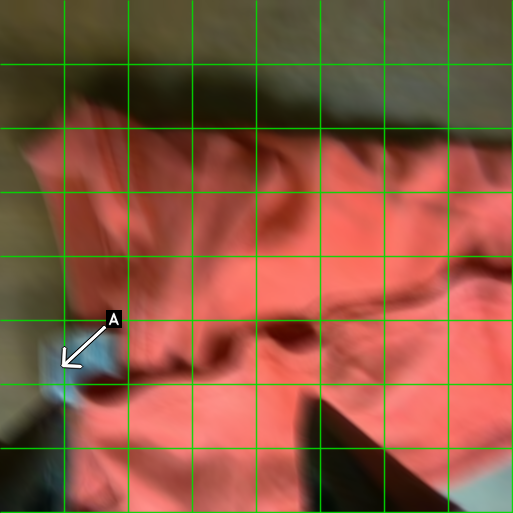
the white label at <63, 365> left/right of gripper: left
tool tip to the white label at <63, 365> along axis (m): 0.058
